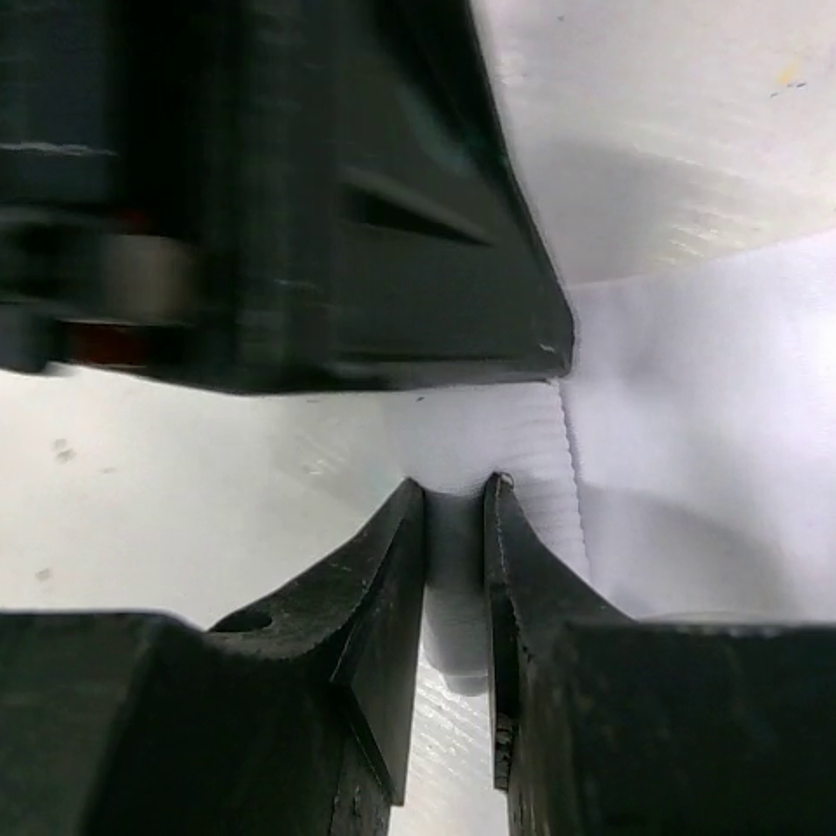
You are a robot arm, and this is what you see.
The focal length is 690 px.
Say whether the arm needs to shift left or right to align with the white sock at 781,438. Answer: right
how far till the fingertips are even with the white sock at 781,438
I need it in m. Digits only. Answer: 0.011
